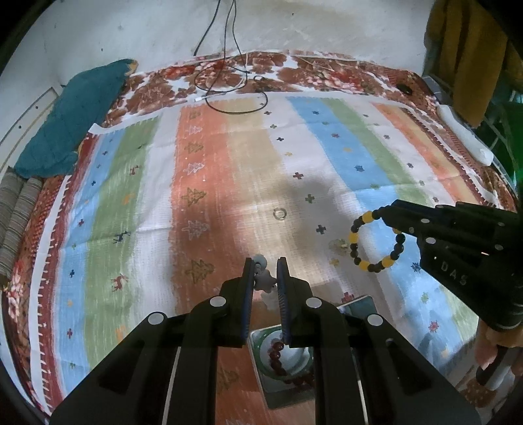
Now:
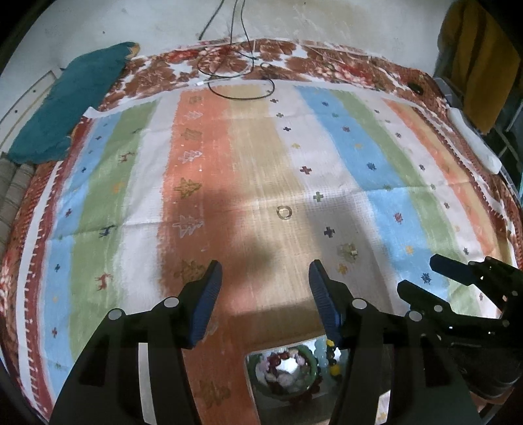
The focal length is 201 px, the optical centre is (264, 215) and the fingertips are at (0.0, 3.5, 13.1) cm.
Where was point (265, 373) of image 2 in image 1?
[269, 357]
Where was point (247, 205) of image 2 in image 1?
[247, 209]
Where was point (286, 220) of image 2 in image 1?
[282, 221]
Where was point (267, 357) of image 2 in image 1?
[271, 342]
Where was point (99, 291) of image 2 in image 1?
[115, 291]
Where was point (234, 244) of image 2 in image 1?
[236, 244]
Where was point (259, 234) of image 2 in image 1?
[258, 234]
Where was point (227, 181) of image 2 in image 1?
[228, 189]
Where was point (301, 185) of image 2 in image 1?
[294, 189]
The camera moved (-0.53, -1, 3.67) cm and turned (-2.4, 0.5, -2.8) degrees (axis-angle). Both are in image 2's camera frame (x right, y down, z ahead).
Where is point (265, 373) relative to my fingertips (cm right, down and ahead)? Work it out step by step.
Same point in image 1: (269, 357)
Lens distortion: too large to triangulate
Estimated depth ≈ 17.0 cm
Right of the camera ≈ 0.1 cm
Down from the camera ≈ 17.3 cm
Offset = (right, down, depth) - fingertips = (0.1, 17.3, 17.0) - (0.0, 3.5, 13.1) = (0.1, 13.8, 3.9) cm
If I closed now, would that point be between the fingertips? no
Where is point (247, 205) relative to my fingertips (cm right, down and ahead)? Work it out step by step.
Same point in image 1: (247, 209)
Lens distortion: small
With the camera's turn undone = (247, 209) rotated by (2.4, -0.5, 2.8) degrees = (246, 200)
Disparity in y = 200 - 205 = -5 px, too small to triangulate
Estimated depth ≈ 28.3 cm
Right of the camera = (x - centre x) × depth / focal length = (247 - 264) × 28.3 / 201 = -2.4 cm
Down from the camera = (y - centre y) × depth / focal length = (205 - 215) × 28.3 / 201 = -1.4 cm
Offset = (right, down, depth) - fingertips = (-2.4, -1.4, 28.3) - (0.0, 3.5, 13.1) = (-2.4, -4.9, 15.2) cm
If I closed now, would that point be between the fingertips? no
